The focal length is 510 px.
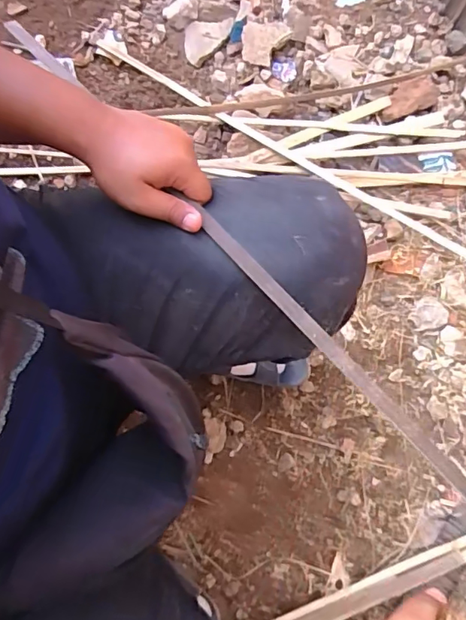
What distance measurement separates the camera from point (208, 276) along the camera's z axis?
0.427 meters

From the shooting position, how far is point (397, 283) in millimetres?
853

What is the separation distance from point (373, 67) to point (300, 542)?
81.1 cm

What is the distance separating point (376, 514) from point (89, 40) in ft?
3.284

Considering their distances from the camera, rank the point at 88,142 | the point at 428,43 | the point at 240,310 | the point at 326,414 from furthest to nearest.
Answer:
1. the point at 428,43
2. the point at 326,414
3. the point at 240,310
4. the point at 88,142

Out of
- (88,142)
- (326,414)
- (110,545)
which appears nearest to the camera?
(110,545)

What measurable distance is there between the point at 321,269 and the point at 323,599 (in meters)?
0.516

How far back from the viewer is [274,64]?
3.030ft

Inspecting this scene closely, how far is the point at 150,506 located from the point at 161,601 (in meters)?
0.102

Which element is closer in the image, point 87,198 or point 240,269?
point 240,269

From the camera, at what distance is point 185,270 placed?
42.7 centimetres

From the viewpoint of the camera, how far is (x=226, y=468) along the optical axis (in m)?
0.789

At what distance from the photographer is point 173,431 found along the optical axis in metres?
0.343

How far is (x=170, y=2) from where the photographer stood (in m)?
0.993

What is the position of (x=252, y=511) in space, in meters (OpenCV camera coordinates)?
(0.027, 0.291, 0.778)

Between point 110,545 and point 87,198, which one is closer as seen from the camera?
point 110,545

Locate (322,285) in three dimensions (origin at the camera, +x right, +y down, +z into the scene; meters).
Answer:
(0.077, -0.023, 0.444)

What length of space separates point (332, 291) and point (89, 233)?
220 mm

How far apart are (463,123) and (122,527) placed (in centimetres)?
87.7

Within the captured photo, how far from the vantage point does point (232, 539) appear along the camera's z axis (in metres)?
0.767

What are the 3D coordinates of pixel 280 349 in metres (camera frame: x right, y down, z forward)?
(0.044, 0.035, 0.478)

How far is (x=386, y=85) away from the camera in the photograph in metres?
0.879

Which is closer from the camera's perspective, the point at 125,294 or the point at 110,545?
the point at 110,545
